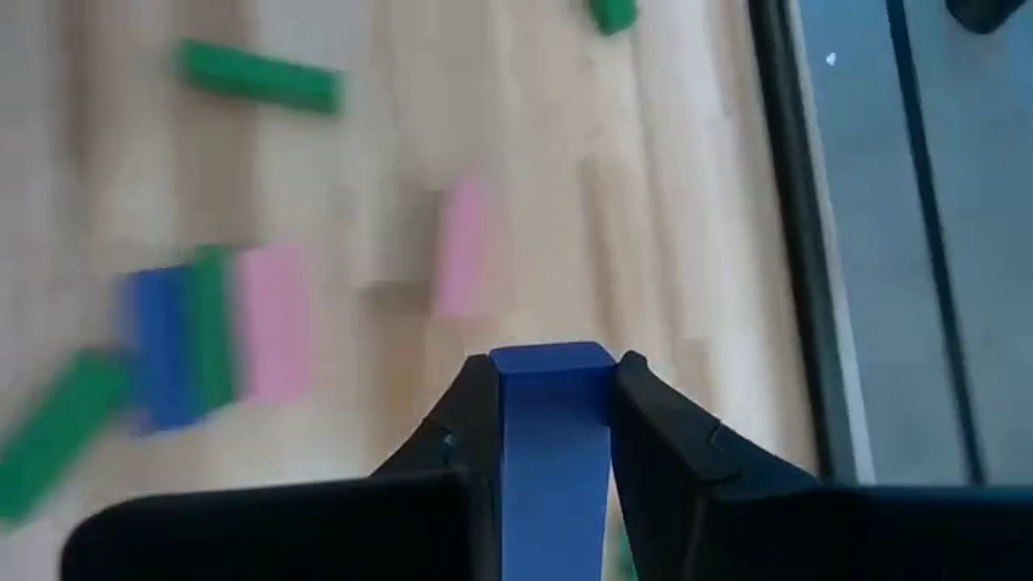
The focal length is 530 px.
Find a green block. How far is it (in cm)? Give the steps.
Pixel: (228, 71)
Opposite edges: (254, 98), (263, 57)
Size in pixels = √((263 - 254)² + (98 - 57)²) = 42 px
Physical size ≈ 2.0 cm
Depth = focal length × physical size / size in pixels = 530 × 2.0 / 42 = 25.2 cm
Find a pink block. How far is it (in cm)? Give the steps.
Pixel: (270, 281)
Opposite edges: (268, 248), (279, 400)
Size in pixels = √((279 - 268)² + (400 - 248)²) = 152 px
Physical size ≈ 7.6 cm
Depth = focal length × physical size / size in pixels = 530 × 7.6 / 152 = 26.5 cm
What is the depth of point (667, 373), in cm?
32.5
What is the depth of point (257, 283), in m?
0.251
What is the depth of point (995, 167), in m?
1.756
